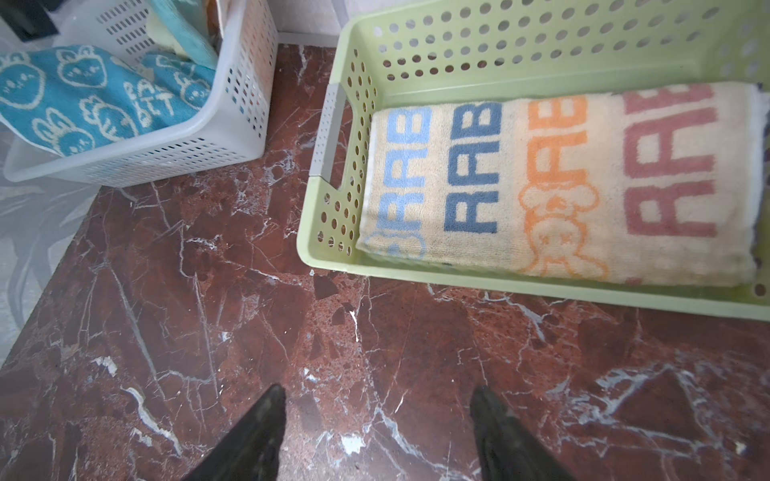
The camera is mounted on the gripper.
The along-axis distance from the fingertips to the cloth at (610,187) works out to 128 millimeters.
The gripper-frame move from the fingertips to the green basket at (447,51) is 70 millimeters right, 122 millimeters up and 234 millimeters forward.
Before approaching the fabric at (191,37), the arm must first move 188 millimeters left and 139 millimeters up.
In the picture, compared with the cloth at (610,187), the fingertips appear lower.
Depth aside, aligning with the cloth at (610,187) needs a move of 173 millimeters right and 32 millimeters up.
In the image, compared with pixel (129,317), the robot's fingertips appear lower.
